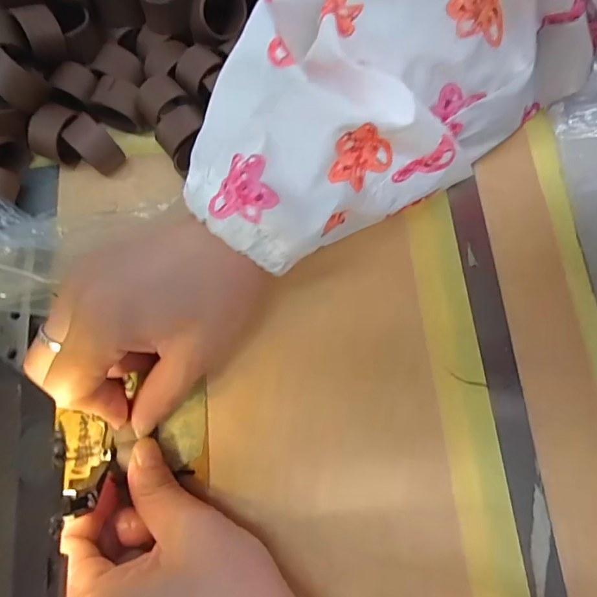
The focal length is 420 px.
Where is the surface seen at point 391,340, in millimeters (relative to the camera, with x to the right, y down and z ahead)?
(46, 21, 211)

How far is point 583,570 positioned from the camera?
180 millimetres

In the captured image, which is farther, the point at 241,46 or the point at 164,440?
the point at 164,440

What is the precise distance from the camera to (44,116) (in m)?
0.23

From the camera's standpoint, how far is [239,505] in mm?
198

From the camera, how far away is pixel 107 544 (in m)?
0.18

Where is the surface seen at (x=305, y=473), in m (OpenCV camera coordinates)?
(0.003, 0.081, 0.197)

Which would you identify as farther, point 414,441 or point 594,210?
point 594,210

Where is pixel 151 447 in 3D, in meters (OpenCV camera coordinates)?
(-0.068, 0.069, 0.196)

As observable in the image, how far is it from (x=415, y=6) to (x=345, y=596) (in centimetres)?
25.4

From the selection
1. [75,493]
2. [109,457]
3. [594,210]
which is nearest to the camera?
[75,493]

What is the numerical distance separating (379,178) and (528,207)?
0.319 feet

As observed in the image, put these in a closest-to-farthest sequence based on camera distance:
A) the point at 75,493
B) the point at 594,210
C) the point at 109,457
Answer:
the point at 75,493 → the point at 109,457 → the point at 594,210

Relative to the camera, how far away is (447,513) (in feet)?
0.62

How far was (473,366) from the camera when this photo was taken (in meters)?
0.20

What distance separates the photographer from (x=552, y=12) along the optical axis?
6.92 inches

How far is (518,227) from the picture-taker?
0.22m

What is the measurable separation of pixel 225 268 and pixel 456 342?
0.389 feet

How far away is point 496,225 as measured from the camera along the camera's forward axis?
22.1cm

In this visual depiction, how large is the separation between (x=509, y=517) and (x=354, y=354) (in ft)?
0.32

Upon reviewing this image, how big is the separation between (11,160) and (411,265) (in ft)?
0.78

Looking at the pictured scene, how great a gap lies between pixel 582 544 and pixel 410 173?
0.18 meters

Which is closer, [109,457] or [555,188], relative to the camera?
[109,457]
